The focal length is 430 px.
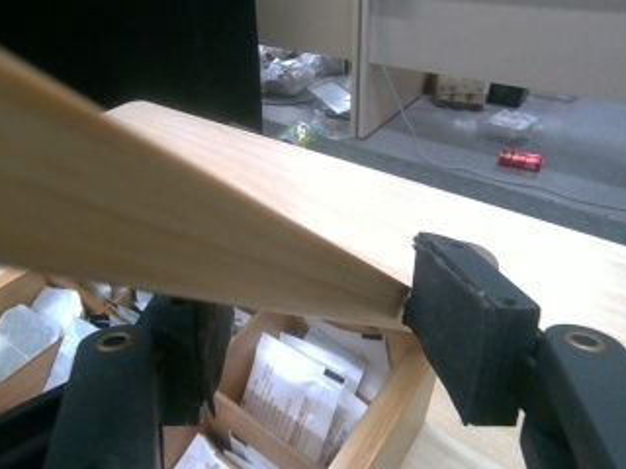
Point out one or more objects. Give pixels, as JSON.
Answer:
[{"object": "lid", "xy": [112, 196]}]

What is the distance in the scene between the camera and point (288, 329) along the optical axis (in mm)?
230

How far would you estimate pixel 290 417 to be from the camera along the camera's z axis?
7.80 inches

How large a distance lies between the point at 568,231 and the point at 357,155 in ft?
4.493

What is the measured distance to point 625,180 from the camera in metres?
1.507

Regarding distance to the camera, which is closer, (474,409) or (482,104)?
(474,409)

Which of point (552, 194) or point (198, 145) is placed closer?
point (198, 145)

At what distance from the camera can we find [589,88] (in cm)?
130.4

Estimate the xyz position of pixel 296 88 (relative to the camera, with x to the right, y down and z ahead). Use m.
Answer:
(-0.087, -0.739, 2.156)

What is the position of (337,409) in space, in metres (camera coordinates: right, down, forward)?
(0.011, 0.079, 0.193)

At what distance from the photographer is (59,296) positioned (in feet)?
0.741

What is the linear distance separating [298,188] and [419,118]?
164.5cm

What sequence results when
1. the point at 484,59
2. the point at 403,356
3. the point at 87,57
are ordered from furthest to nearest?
the point at 484,59
the point at 87,57
the point at 403,356

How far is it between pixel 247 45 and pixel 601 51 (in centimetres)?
103.1

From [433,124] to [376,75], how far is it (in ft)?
1.212

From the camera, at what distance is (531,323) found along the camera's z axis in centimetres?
7.2

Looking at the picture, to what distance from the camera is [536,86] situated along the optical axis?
1369mm

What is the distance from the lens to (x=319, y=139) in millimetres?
1798
